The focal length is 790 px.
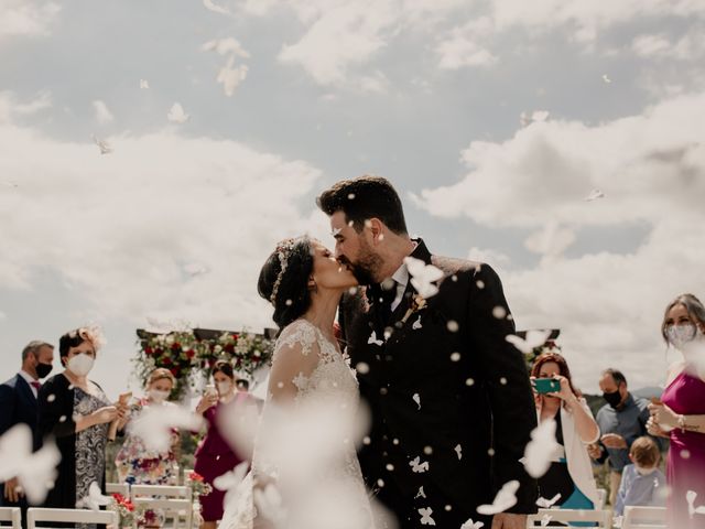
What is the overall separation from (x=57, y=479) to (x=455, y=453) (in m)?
4.19

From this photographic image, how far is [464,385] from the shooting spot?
278cm

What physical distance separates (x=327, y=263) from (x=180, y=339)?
730 cm

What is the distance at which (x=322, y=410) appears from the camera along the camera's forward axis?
10.3 feet

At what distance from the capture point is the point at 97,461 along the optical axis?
6191 millimetres

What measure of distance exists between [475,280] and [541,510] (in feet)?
6.98

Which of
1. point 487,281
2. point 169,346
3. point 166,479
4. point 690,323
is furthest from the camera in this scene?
point 169,346

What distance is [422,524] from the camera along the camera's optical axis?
8.82 feet

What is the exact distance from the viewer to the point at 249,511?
3.05 m

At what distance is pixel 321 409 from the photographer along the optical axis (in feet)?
10.3

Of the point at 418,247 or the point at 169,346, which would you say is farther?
the point at 169,346

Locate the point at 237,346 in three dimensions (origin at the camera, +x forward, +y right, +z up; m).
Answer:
(10.41, -1.52, -1.09)

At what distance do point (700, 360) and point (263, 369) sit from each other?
21.6ft

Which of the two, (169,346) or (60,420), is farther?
(169,346)

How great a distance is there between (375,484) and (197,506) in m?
4.07

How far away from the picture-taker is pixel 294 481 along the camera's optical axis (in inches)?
121

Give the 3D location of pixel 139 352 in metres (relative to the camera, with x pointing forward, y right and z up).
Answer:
(10.33, -2.80, -1.15)

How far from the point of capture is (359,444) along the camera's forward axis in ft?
9.98

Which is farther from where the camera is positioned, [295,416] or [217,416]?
[217,416]

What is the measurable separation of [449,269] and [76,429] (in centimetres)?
412

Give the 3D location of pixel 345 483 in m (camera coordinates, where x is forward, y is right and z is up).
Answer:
(3.06, -0.03, -0.85)

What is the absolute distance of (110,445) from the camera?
31.3 feet

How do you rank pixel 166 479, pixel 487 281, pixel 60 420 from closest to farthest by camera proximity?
pixel 487 281, pixel 60 420, pixel 166 479
